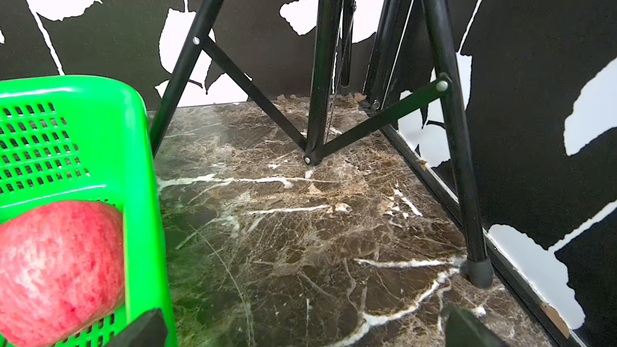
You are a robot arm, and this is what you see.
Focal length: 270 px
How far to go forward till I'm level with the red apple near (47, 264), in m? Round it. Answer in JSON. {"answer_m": 0.04}
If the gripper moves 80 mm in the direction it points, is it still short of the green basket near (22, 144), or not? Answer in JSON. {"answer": true}
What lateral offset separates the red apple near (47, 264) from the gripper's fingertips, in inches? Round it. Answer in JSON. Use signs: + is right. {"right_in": -5}
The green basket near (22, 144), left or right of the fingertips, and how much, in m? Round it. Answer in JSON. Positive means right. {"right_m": -0.24}
